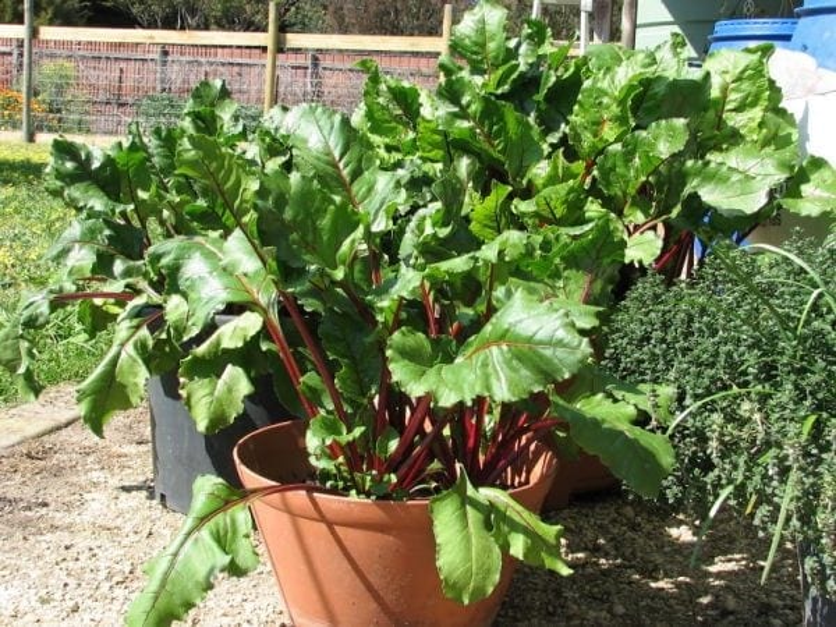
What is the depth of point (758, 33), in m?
4.312
